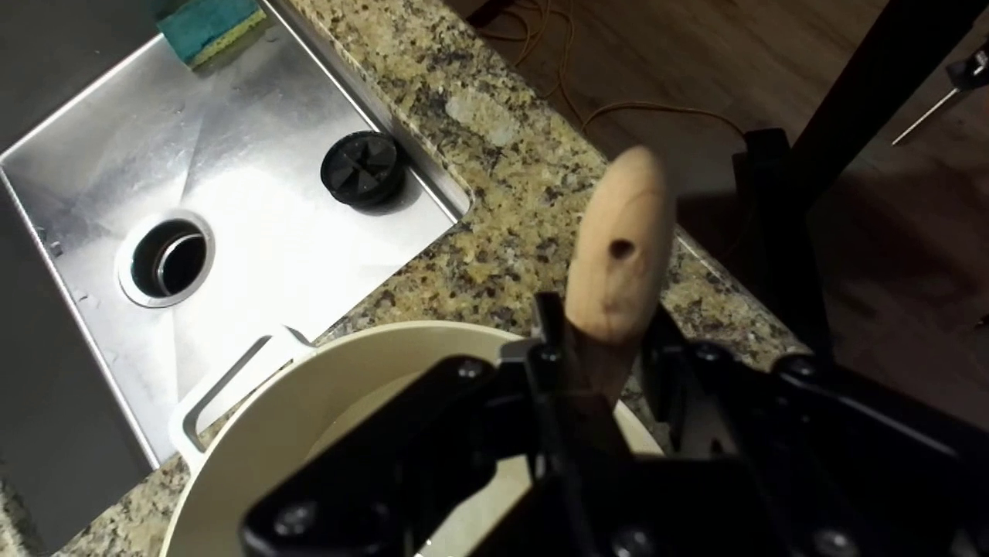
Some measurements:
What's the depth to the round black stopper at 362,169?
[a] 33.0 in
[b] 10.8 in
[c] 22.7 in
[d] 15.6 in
[c]
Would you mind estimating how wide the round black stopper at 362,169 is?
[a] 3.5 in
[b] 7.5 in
[a]
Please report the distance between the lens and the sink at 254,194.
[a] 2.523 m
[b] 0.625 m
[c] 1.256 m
[b]
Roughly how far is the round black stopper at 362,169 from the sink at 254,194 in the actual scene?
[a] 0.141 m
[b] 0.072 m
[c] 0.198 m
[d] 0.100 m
[a]
